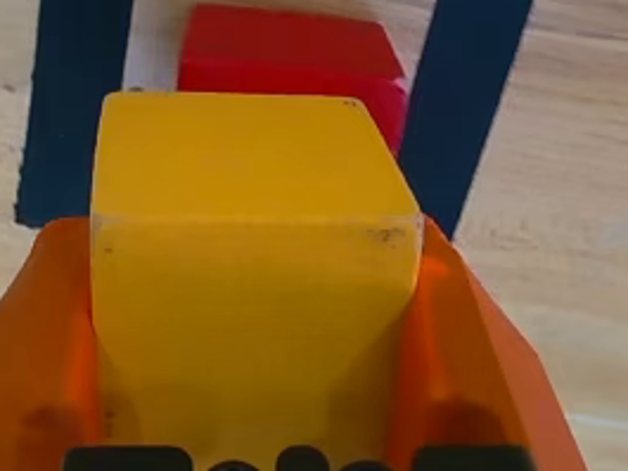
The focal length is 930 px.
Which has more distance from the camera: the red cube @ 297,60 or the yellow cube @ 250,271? As for the yellow cube @ 250,271 and the red cube @ 297,60, the farther away is the red cube.
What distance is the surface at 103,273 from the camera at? The z-distance from the camera to the surface at 103,273 is 112 millimeters.
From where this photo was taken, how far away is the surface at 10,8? The surface at 10,8 sits 190 millimeters from the camera.
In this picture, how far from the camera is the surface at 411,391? Relative to the camera, the surface at 411,391 sits at a depth of 119 millimeters.
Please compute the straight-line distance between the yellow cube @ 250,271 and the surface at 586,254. As the crow flies, the yellow cube @ 250,271 to the surface at 586,254 is 132 millimeters.
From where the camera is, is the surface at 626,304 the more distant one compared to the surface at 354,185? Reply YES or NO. YES.
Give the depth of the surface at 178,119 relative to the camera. The camera sees the surface at 178,119 at a depth of 131 millimeters.
